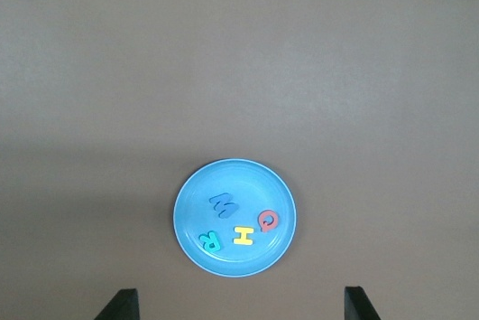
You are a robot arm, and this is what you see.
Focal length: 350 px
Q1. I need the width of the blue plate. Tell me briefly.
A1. Just about 19.6cm.

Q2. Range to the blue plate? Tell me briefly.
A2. The depth is 57.9cm.

